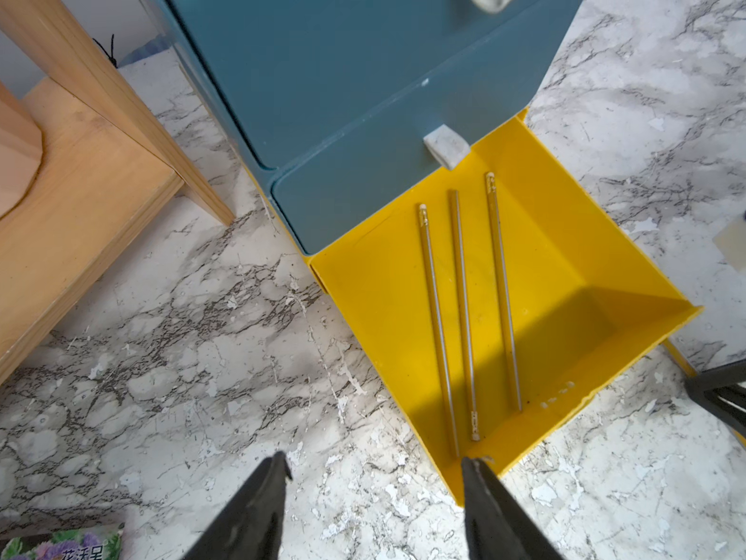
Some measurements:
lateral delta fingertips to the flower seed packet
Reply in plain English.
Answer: Looks like 19.4 centimetres left.
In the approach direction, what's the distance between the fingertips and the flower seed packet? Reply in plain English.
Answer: Roughly 5.6 centimetres.
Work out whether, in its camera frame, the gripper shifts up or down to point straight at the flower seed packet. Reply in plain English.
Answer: Looks like down.
